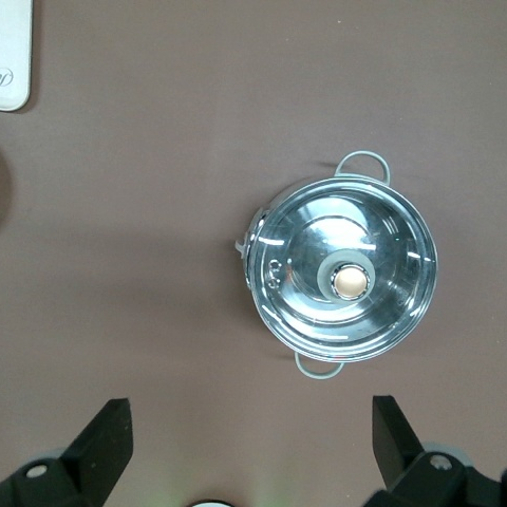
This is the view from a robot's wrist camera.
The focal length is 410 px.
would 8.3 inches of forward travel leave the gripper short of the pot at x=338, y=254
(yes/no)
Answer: Yes
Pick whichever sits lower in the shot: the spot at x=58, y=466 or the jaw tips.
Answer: The spot at x=58, y=466
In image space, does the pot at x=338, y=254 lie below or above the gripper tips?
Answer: Above
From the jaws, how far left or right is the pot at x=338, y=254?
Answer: 3.3 inches to the right
